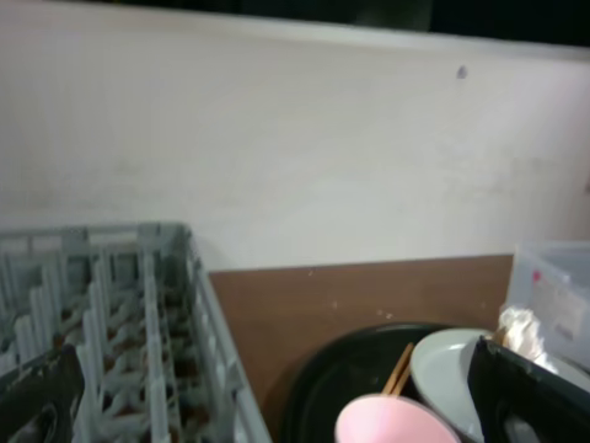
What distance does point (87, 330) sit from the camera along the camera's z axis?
1.176ft

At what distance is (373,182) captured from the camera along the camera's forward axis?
688 mm

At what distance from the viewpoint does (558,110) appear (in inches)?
29.15

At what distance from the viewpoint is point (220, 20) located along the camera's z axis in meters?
0.539

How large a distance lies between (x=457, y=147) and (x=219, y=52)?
0.434 m

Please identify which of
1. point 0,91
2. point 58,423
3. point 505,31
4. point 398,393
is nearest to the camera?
point 58,423

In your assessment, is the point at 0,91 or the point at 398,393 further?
the point at 0,91

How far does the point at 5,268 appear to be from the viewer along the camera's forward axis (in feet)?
1.579

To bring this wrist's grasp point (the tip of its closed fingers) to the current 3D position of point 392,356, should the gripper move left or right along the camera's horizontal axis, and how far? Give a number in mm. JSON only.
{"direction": "right", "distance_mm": 118}

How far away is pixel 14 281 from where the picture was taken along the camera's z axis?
1.600ft

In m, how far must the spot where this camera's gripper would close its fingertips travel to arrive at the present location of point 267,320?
0.452

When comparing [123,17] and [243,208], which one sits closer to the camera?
[123,17]

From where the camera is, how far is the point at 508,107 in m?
0.710

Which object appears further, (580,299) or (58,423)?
(580,299)

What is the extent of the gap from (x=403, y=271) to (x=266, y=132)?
1.115 ft

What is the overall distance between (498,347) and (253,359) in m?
0.399

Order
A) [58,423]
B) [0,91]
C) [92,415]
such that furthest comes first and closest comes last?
[0,91]
[92,415]
[58,423]

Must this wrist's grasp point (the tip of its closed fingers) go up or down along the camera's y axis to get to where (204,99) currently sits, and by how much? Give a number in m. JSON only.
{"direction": "up", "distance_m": 0.209}

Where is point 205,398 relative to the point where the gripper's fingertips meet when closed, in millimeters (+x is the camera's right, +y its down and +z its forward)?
(-78, 131, 273)

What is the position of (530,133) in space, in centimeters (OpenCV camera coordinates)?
(42.9, -16.0, 74.2)

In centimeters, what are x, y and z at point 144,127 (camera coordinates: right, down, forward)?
(-21.4, -13.4, 55.8)

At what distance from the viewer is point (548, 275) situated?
0.506m

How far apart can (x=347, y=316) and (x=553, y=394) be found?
496 millimetres

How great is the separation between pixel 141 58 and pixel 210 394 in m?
0.434

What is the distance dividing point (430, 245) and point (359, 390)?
42.3 centimetres

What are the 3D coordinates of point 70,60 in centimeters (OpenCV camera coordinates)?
(-29.3, -21.0, 50.6)

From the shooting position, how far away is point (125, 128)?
55.1cm
